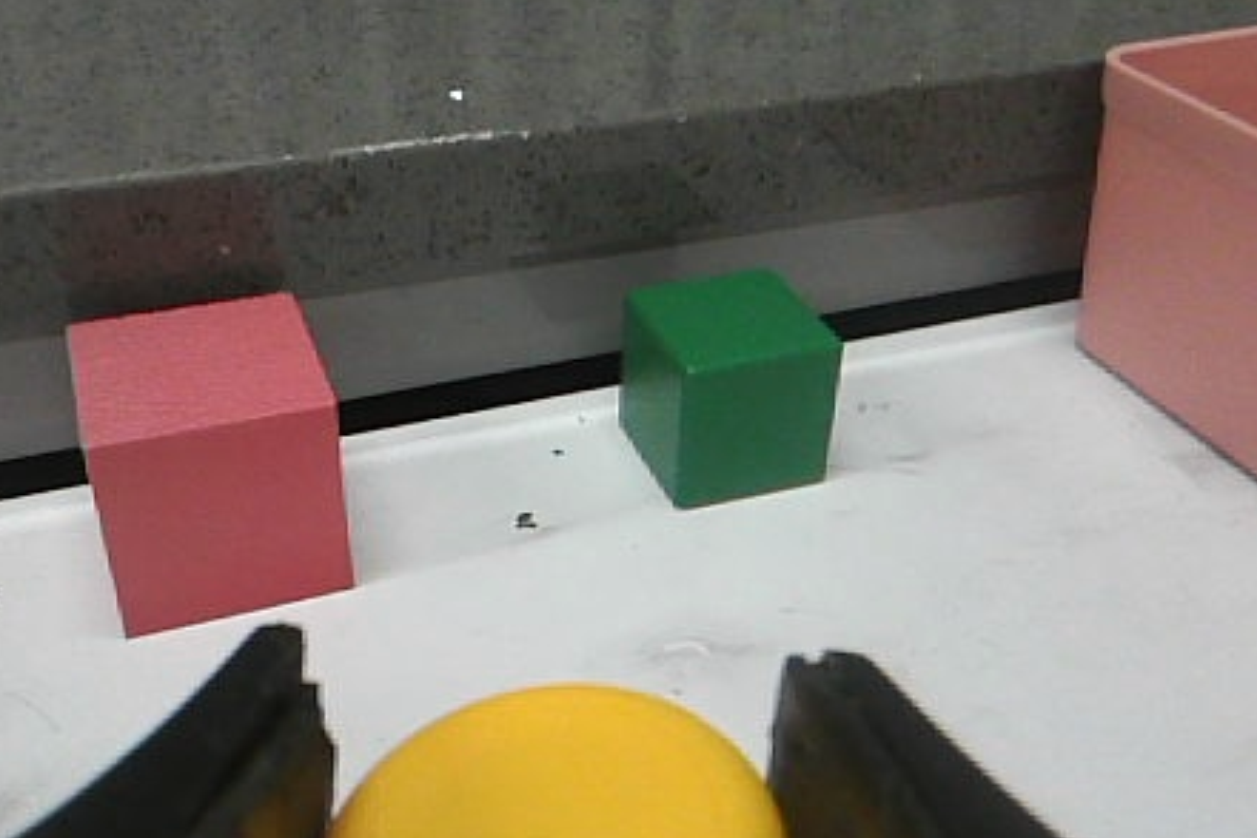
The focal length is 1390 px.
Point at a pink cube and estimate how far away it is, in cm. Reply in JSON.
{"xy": [209, 403], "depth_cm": 34.0}
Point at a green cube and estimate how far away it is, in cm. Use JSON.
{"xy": [728, 357], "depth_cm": 38.5}
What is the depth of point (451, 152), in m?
0.393
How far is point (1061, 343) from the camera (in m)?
0.485
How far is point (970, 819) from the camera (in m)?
0.087
